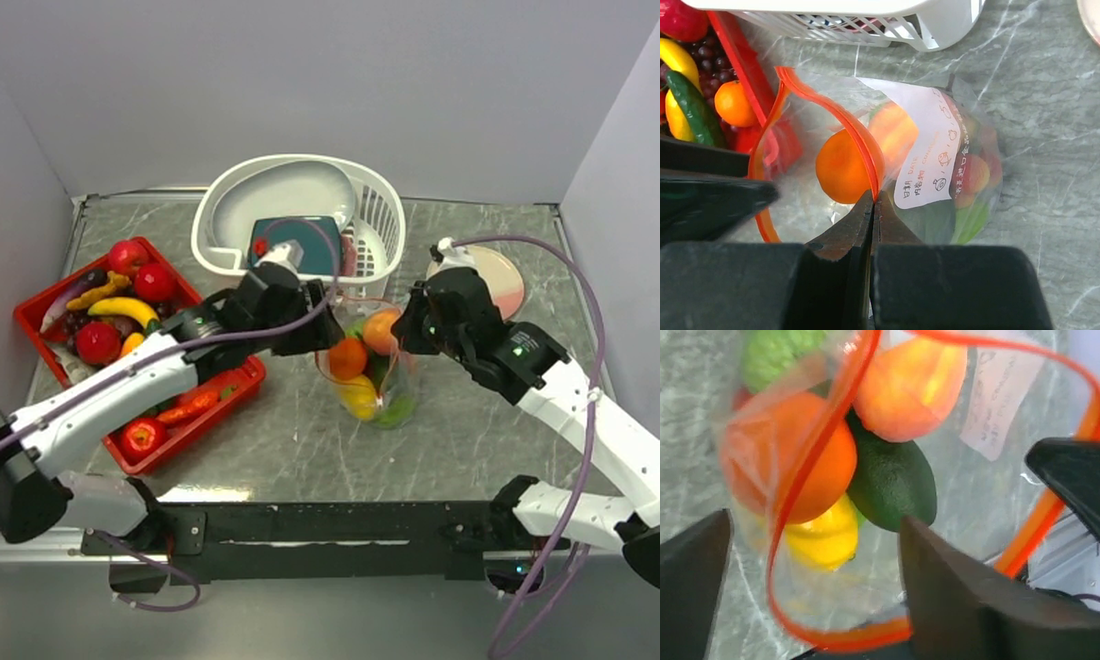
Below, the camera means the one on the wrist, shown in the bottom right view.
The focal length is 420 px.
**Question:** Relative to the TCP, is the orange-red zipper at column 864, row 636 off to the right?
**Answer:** Yes

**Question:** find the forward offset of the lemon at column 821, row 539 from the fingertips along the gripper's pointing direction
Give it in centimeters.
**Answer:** Close to 6cm.

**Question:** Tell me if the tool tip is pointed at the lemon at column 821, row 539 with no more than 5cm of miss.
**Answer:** No

